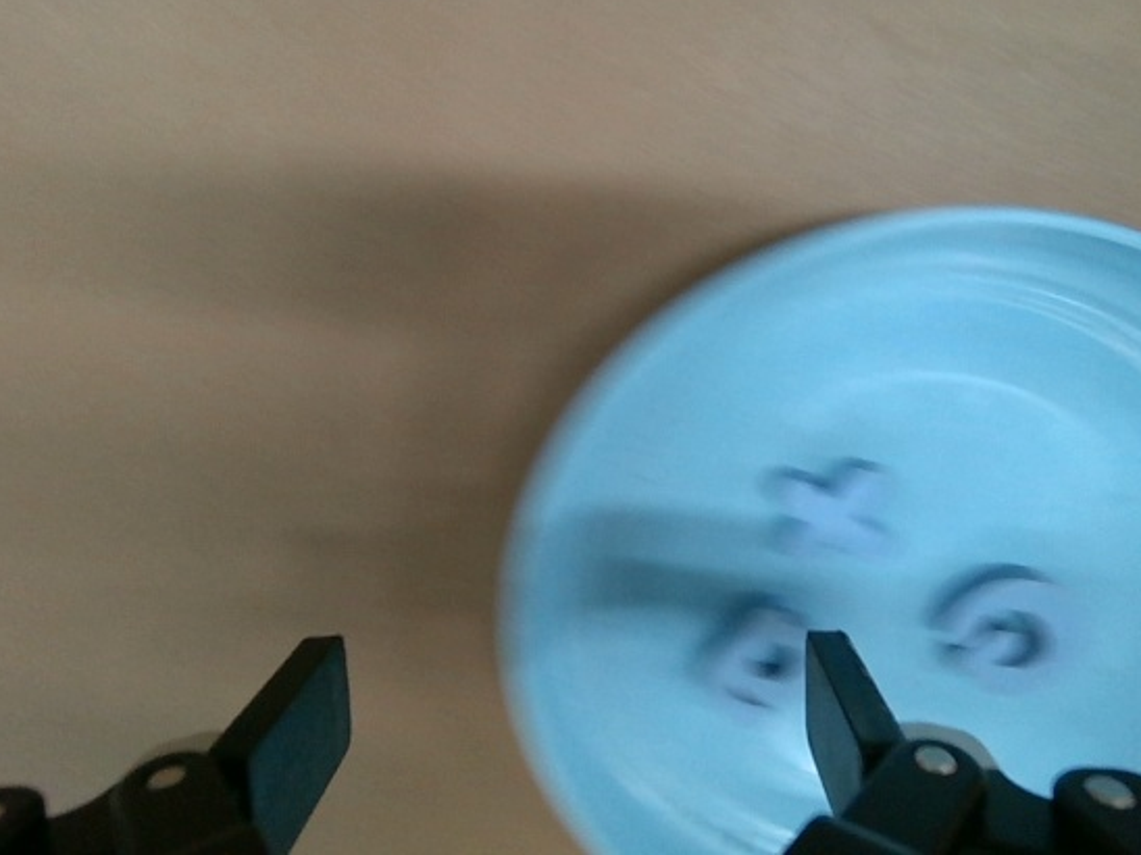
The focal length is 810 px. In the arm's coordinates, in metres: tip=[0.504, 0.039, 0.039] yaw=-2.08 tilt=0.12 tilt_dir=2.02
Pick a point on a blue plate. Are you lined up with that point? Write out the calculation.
Blue plate: pixel (973, 439)
Where the gripper would land: (590, 586)
Gap right in the image ~ 0.090 m
Gap up in the image ~ 0.033 m
Image right, in the arm's axes = (cos(yaw), sin(yaw)) = (cos(-2.08), sin(-2.08)) = (-0.487, -0.873)
Image up, in the arm's axes = (-sin(yaw), cos(yaw)) = (0.873, -0.487)
Move = gap right * image right + gap up * image up = 0.090 * (-0.487, -0.873) + 0.033 * (0.873, -0.487) = (-0.015, -0.095) m
Goal = tip + move = (0.504, 0.039) + (-0.015, -0.095) = (0.489, -0.056) m
Distance to move = sqrt((-0.015)**2 + (-0.095)**2) = 0.096 m
Lined up (within 0.02 m)? 0.096 >= 0.02, so no
